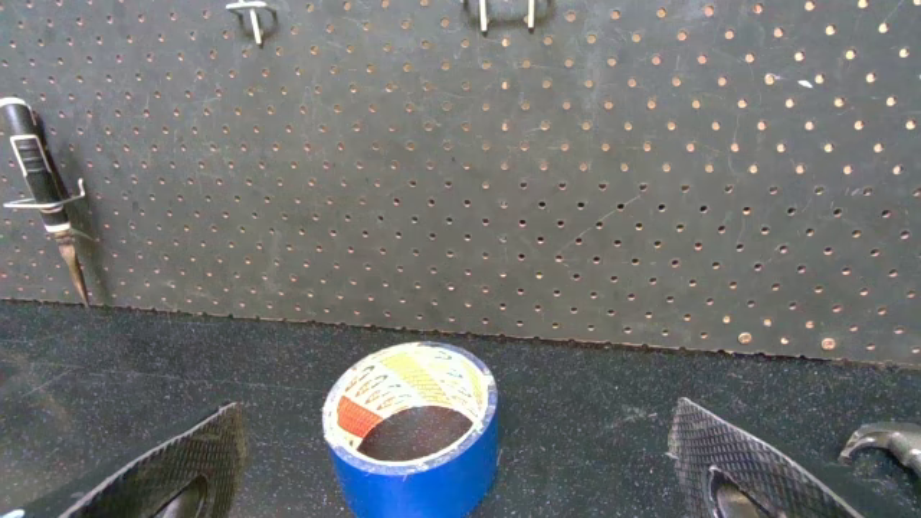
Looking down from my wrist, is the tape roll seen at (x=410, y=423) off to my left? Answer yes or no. yes
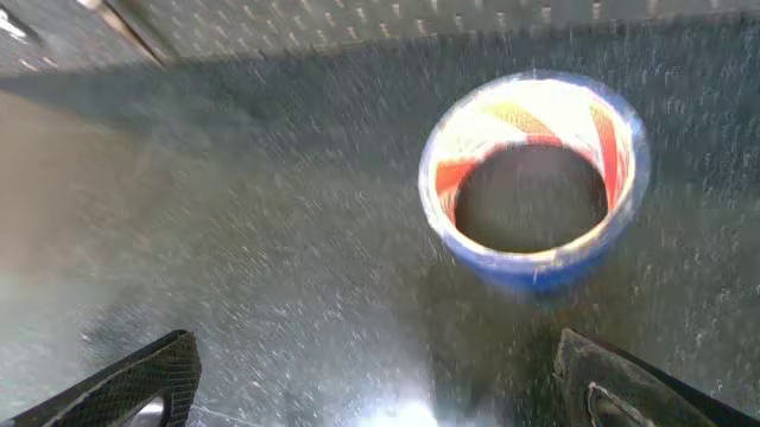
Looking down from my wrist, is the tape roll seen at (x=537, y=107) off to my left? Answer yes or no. no
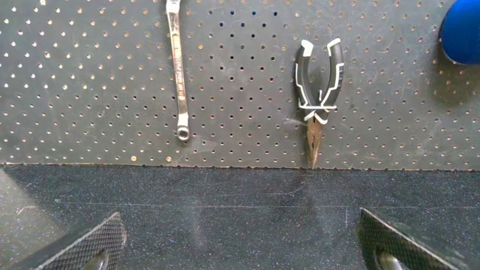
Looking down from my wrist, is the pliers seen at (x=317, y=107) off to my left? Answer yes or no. no
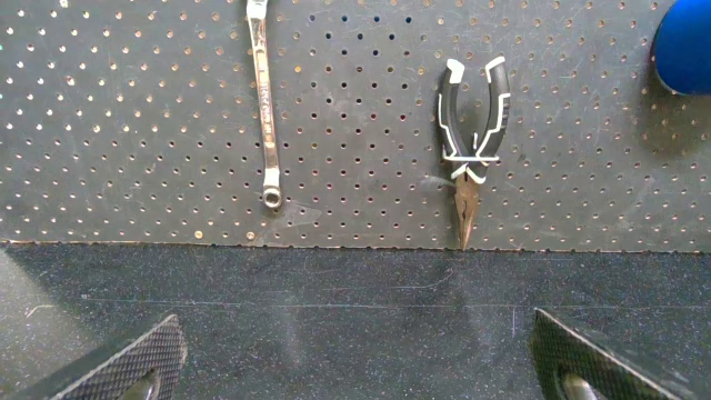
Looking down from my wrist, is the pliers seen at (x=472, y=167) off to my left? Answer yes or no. no
